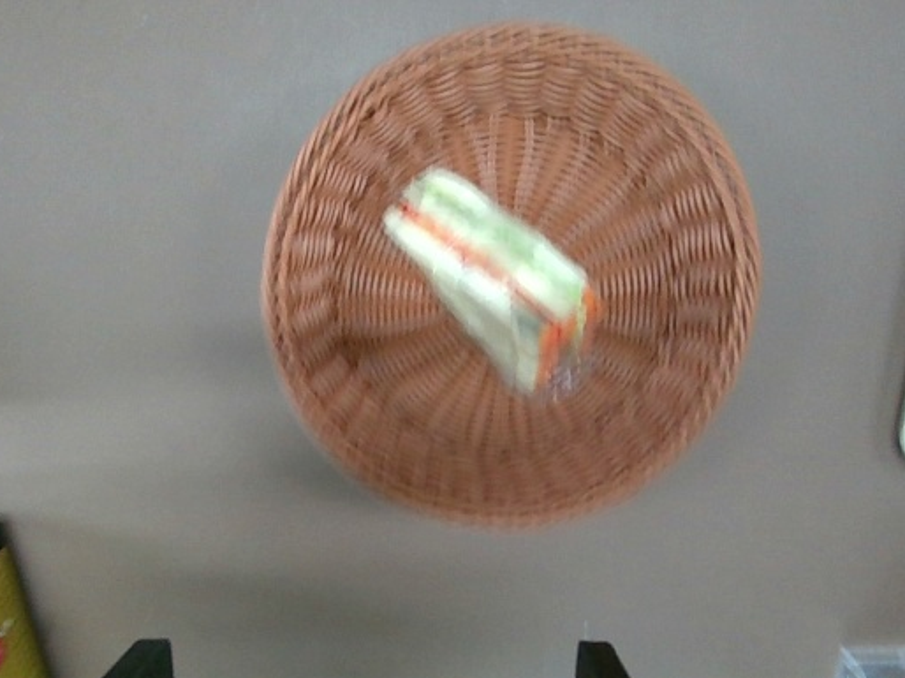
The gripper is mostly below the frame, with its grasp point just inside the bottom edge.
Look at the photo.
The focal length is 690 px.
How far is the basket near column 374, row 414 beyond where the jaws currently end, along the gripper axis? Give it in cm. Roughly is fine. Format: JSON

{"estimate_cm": 31}

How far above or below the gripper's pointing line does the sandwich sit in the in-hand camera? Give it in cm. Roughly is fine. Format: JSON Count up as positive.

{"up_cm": 9}

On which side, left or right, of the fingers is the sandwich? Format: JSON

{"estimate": "right"}

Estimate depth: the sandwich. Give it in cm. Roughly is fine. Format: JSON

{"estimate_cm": 35}

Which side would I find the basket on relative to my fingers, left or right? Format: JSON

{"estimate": "left"}

